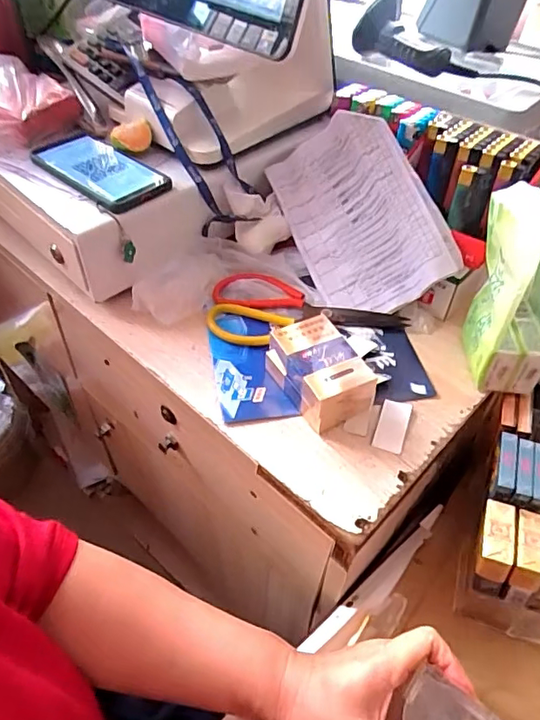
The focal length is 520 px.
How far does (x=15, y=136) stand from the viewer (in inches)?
22.21

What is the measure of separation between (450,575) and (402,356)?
20.7 centimetres

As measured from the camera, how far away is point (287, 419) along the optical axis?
0.452 metres

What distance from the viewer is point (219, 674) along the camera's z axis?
35.2cm

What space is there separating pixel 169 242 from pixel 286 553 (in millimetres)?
328

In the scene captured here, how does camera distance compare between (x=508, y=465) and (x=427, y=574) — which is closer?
(x=508, y=465)

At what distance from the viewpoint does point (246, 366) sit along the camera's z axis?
49.3 centimetres

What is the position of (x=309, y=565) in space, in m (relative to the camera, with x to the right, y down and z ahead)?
(0.035, 0.182, 0.461)

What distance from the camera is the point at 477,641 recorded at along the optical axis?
1.434 ft

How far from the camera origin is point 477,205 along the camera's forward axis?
539mm

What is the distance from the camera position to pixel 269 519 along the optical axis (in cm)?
47.3

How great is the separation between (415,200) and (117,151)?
0.318 m

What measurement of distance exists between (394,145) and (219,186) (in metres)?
0.187

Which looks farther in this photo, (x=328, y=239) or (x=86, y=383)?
(x=86, y=383)

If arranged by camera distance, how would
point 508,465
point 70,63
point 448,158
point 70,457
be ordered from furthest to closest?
point 70,457, point 70,63, point 448,158, point 508,465

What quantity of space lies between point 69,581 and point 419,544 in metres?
0.315

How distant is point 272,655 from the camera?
0.369 meters

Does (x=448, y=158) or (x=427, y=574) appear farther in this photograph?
(x=448, y=158)

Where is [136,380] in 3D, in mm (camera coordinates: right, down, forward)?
(-139, 21, 541)

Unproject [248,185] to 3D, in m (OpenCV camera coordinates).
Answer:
(-0.023, -0.191, 0.571)

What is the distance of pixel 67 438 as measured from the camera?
3.893 ft

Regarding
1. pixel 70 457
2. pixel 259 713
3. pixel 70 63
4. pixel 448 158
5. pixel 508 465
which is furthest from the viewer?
pixel 70 457

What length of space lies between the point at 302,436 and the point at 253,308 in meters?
0.161
